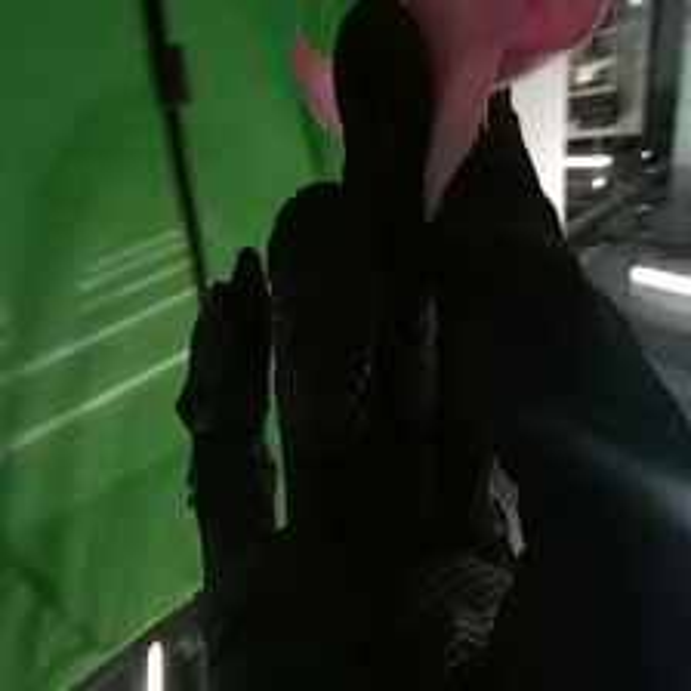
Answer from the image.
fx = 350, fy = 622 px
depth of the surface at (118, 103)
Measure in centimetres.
103.4 cm.
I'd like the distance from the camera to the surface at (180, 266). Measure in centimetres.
117.7 cm.
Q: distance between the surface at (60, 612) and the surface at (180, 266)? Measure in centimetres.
75.3 cm.
